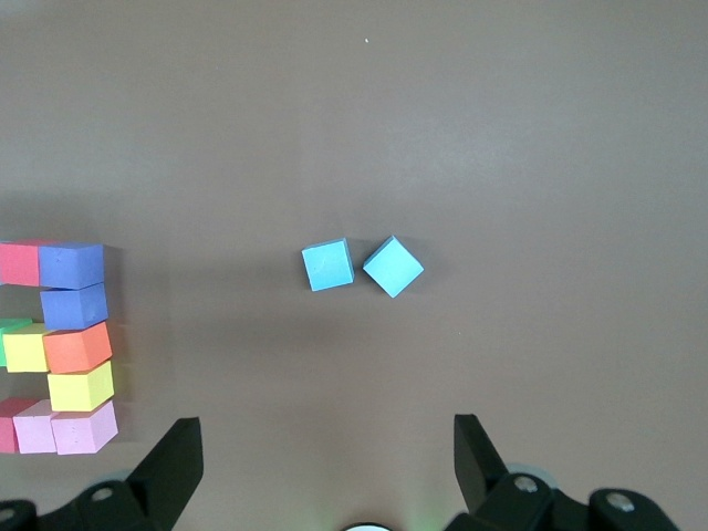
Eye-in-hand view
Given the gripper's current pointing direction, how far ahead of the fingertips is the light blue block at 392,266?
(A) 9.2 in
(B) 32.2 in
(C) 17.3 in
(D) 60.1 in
C
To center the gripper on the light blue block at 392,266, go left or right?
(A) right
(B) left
A
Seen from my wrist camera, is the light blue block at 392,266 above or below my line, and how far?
up by 0.4 in
